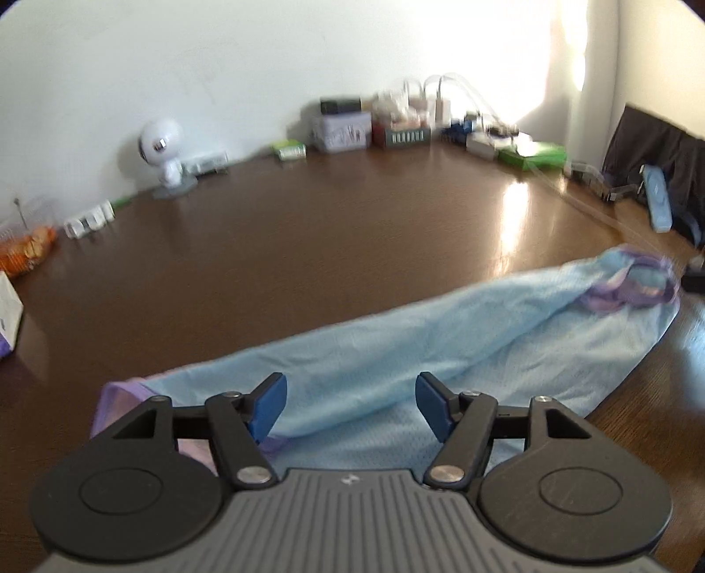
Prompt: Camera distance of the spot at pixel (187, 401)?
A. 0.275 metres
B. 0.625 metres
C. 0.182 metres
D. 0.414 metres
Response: C. 0.182 metres

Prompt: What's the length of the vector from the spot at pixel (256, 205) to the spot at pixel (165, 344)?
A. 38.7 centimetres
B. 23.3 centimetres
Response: B. 23.3 centimetres

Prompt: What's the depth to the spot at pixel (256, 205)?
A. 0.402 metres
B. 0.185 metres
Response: A. 0.402 metres

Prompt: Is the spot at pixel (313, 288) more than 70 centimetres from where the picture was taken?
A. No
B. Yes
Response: A. No

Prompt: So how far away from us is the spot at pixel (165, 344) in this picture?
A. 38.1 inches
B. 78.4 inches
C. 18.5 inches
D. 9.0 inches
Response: D. 9.0 inches

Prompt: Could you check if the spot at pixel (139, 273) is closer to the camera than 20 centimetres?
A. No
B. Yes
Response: A. No

